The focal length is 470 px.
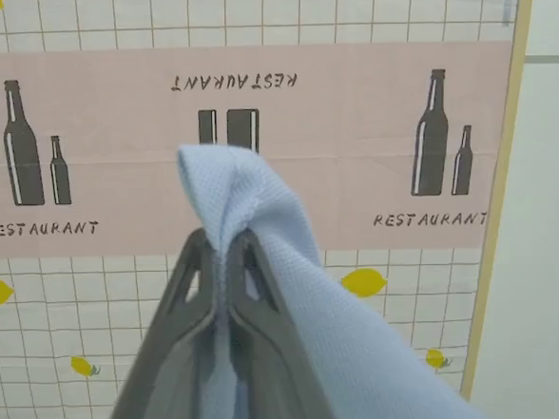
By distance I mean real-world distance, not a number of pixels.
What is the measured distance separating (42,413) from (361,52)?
30.57 inches

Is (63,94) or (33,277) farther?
(33,277)

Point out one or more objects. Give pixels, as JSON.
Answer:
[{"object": "garment", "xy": [243, 188]}]

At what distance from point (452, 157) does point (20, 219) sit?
64.4 centimetres

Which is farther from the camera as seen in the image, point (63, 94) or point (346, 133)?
point (346, 133)

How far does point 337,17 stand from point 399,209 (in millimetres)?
293

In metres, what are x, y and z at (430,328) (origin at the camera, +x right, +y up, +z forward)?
(0.242, -0.193, 0.802)

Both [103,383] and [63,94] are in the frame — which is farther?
[103,383]

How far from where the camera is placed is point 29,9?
0.557 meters

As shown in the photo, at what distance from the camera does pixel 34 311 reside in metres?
0.685

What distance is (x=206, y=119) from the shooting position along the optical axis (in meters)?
0.643

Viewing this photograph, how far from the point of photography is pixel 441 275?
77.7 cm

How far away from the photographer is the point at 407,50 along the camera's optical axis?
0.666 m

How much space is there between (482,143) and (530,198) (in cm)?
31.3

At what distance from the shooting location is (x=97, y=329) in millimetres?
711

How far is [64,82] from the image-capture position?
592mm

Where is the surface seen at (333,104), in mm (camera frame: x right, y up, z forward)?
(73, 148, 670)

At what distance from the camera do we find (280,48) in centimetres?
63.4
